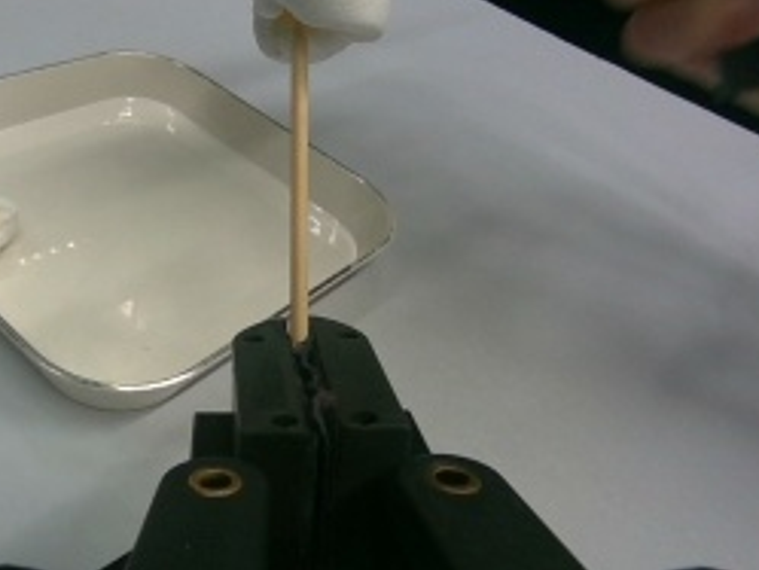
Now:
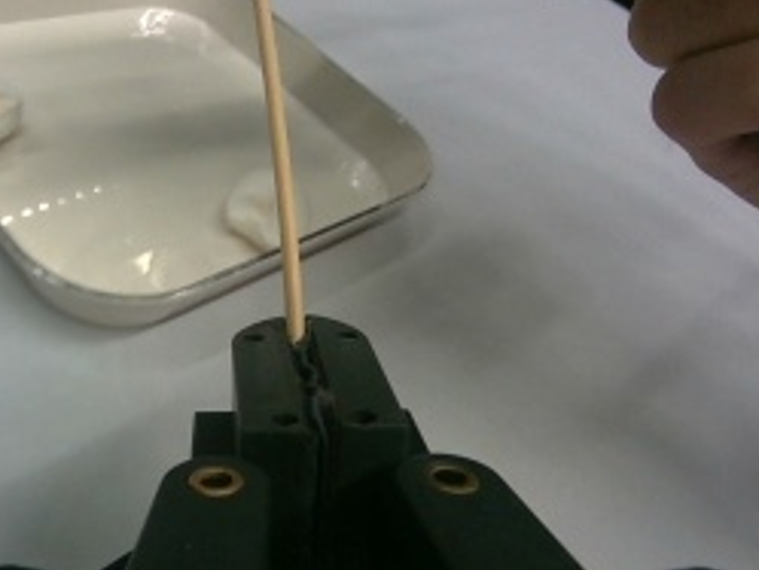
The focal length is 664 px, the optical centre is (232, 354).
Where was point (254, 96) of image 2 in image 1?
[225, 169]
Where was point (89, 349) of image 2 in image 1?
[107, 433]
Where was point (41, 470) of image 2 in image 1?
[79, 554]
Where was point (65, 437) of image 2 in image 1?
[97, 520]
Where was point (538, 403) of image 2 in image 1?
[521, 428]
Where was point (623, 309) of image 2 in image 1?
[589, 326]
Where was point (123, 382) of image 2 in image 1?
[142, 461]
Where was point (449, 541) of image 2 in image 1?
on the gripper
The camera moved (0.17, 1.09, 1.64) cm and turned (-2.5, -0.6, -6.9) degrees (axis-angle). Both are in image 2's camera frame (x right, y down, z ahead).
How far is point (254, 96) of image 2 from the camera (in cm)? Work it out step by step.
Match in image 1: (225, 169)
Lens distortion: small
Corrected for the turn = (225, 169) rotated by (2.5, 0.6, 6.9) degrees = (256, 138)
Disparity in y = 138 - 96 = 42 px
Pixels from centre = 138 - 354 = -216 px
Depth = (focal length × move down - pixels from centre × move ahead) / disparity = (664 × 1.09 - (-216) × 1.64) / 42 = (723.76 - (-354.24)) / 42 = 1078 / 42 = 25.7 cm
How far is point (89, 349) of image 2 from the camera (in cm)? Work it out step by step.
Match in image 1: (107, 433)
Lens distortion: small
Corrected for the turn = (107, 433) rotated by (2.5, 0.6, 6.9) degrees = (108, 389)
Disparity in y = 389 - 349 = 40 px
Pixels from centre = 389 - 354 = 35 px
Depth = (focal length × move down - pixels from centre × move ahead) / disparity = (664 × 1.09 - 35 × 1.64) / 40 = (723.76 - 57.4) / 40 = 666.36 / 40 = 16.7 cm
